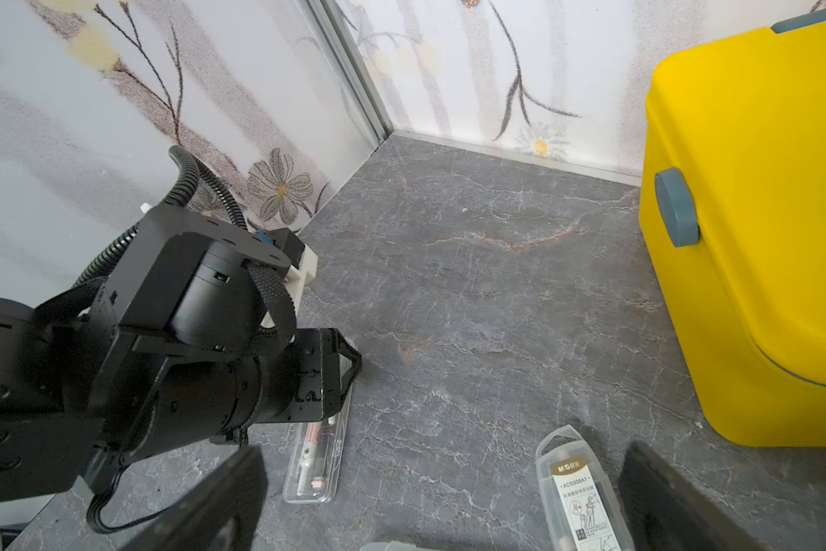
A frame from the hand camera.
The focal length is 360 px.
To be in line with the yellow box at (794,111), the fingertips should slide 19.2 cm right.
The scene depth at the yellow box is 19.3 cm.
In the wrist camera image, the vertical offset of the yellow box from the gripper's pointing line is 7.1 cm up.
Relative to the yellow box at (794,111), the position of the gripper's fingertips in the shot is lower.
